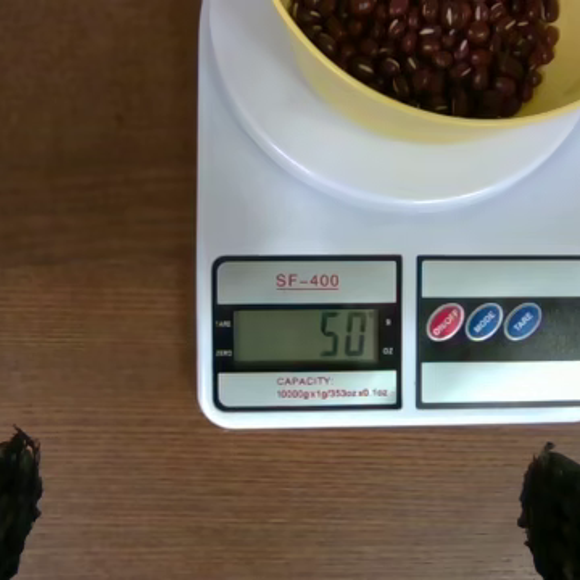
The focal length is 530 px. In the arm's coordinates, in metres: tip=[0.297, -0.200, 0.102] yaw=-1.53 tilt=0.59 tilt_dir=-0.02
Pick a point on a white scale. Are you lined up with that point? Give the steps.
White scale: at (234, 161)
Going straight down, the gripper lands at: (277, 421)
Gap right in the picture ≈ -0.017 m
Gap up in the picture ≈ 0.094 m
Picture right, in the arm's axes = (cos(yaw), sin(yaw)) = (cos(-1.53), sin(-1.53)) = (0.041, -0.999)
Picture up, in the arm's axes = (-sin(yaw), cos(yaw)) = (0.999, 0.041)
Move = gap right * picture right + gap up * picture up = -0.017 * (0.041, -0.999) + 0.094 * (0.999, 0.041) = (0.093, 0.021) m
New position = tip + move = (0.297, -0.200) + (0.093, 0.021) = (0.390, -0.179) m
Length of the move = sqrt(0.093^2 + 0.021^2) = 0.095 m
Lined up (within 0.02 m)? 0.095 >= 0.02, so no
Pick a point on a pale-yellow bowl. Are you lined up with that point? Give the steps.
Pale-yellow bowl: at (468, 126)
Going straight down, the gripper lands at: (277, 421)
Gap right in the picture ≈ 0.046 m
Gap up in the picture ≈ 0.080 m
Picture right, in the arm's axes = (cos(yaw), sin(yaw)) = (cos(-1.53), sin(-1.53)) = (0.041, -0.999)
Picture up, in the arm's axes = (-sin(yaw), cos(yaw)) = (0.999, 0.041)
Move = gap right * picture right + gap up * picture up = 0.046 * (0.041, -0.999) + 0.080 * (0.999, 0.041) = (0.082, -0.043) m
New position = tip + move = (0.297, -0.200) + (0.082, -0.043) = (0.379, -0.243) m
Length of the move = sqrt(0.082^2 + (-0.043)^2) = 0.093 m
Lined up (within 0.02 m)? 0.093 >= 0.02, so no
